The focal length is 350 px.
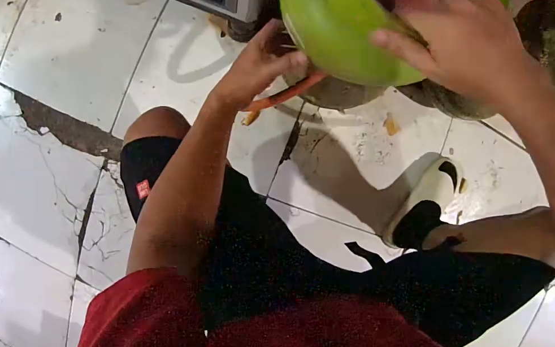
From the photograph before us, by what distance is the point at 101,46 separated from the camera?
2.362 ft

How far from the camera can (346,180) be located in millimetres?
853

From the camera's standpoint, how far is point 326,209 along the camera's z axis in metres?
0.860

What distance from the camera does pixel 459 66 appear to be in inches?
9.43

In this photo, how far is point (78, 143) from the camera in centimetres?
74.9

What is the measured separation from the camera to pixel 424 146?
0.865 meters

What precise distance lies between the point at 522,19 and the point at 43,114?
1071 mm

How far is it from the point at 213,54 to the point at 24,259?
2.545ft

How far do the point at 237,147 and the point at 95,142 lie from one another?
349mm

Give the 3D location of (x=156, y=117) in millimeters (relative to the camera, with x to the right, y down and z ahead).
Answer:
(-191, -85, 522)

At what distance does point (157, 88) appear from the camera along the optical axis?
74.9 centimetres

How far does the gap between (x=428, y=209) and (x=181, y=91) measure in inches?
25.74

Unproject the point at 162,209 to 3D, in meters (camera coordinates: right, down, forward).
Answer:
(-0.129, 0.042, 0.377)

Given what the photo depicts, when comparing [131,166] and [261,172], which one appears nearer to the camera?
[131,166]

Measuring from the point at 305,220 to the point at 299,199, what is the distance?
0.055 metres

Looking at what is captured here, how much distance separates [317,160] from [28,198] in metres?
0.766

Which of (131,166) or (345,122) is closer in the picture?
(131,166)

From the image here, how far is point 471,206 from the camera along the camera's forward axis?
2.959 feet

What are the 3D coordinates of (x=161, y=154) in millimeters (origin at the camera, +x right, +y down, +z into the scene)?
(-182, -27, 524)

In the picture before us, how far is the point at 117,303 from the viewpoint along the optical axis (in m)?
0.277
